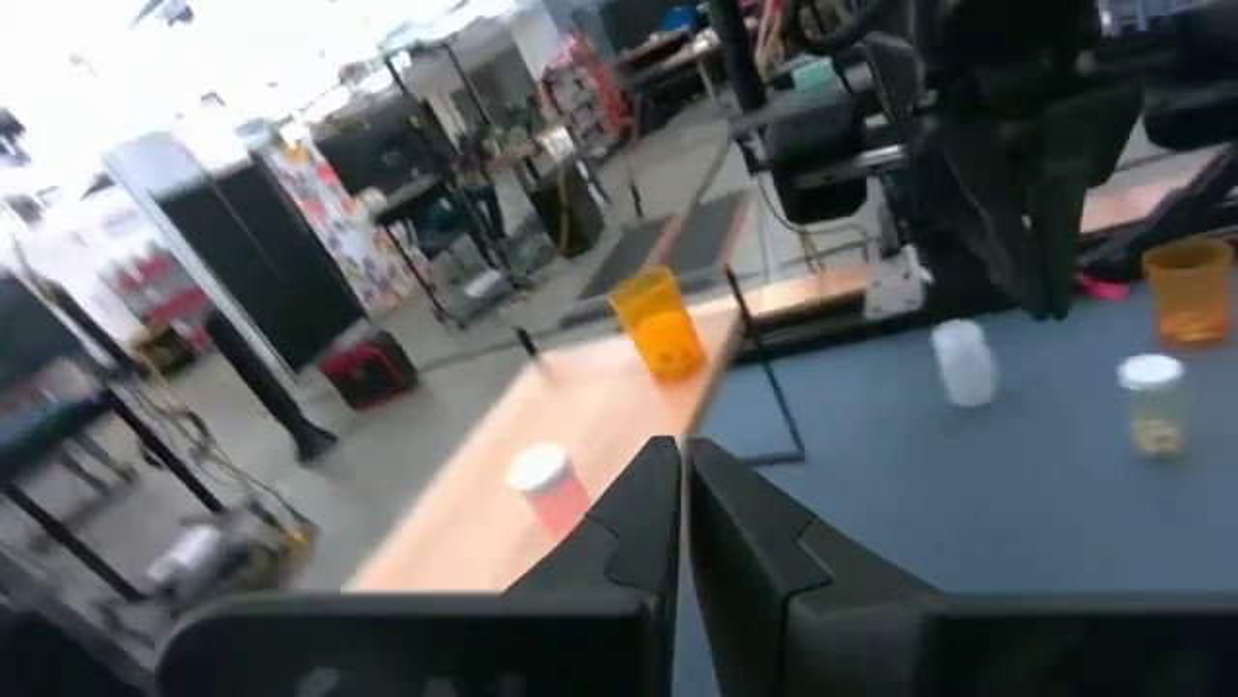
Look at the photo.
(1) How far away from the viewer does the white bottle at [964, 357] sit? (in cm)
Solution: approx. 45.7 cm
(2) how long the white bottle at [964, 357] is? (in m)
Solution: approx. 0.068 m
